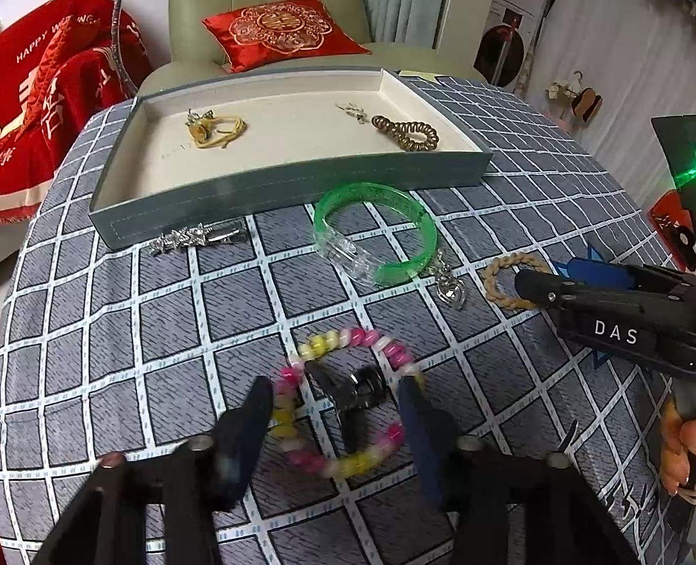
- measured depth of the grey tray at (282, 188) (cm): 18.2
- which nearer the point at (545, 461) vs the heart pendant at (448, 286): point at (545, 461)
- the silver hair clip at (199, 238) distance to camera (cm): 16.6
- farther of the point at (147, 80) and the point at (262, 67): point at (262, 67)
- depth of the point at (185, 314) (cm): 14.5
- camera-to-point at (178, 155) distance (cm): 22.0
